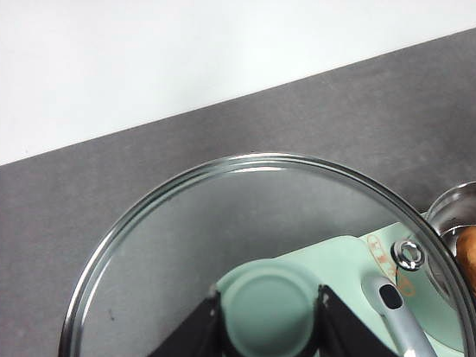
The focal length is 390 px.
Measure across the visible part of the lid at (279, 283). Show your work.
Physical span ≈ 14.8 cm
Edge pixels: (78, 283), (464, 283)
Span in the image = 464 − 78 = 386 px
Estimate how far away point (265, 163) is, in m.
0.176
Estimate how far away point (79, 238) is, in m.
0.533
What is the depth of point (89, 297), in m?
0.152
